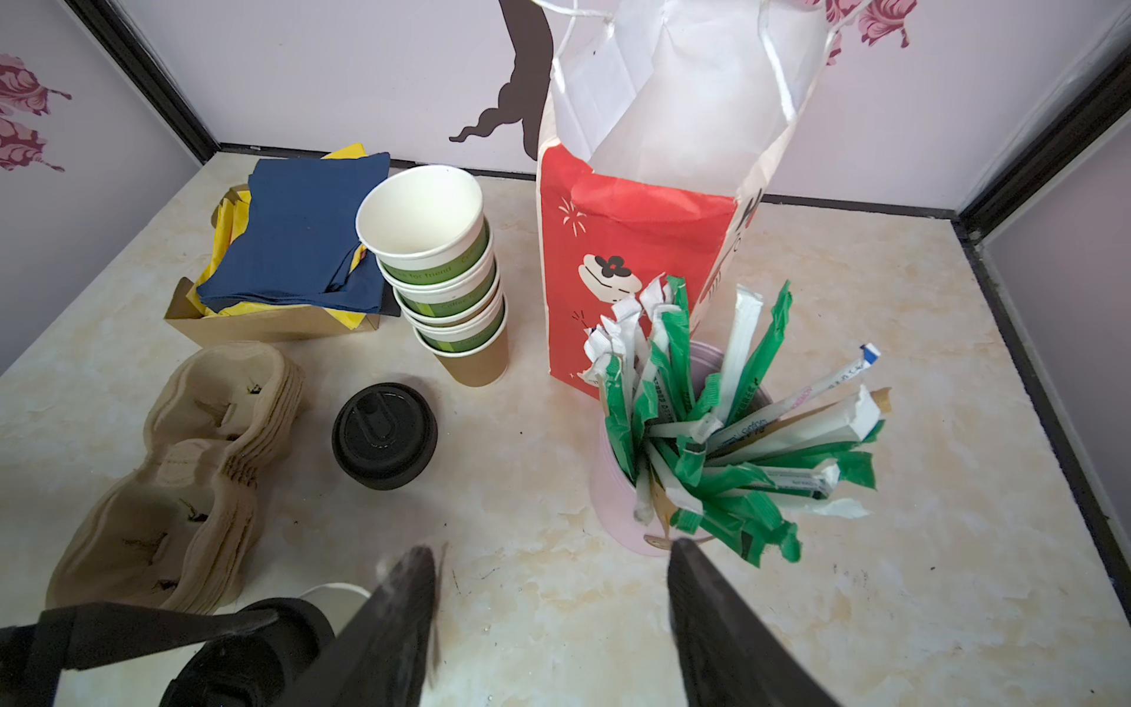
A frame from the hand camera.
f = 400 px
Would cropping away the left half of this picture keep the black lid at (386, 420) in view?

no

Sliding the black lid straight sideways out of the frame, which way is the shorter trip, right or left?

left

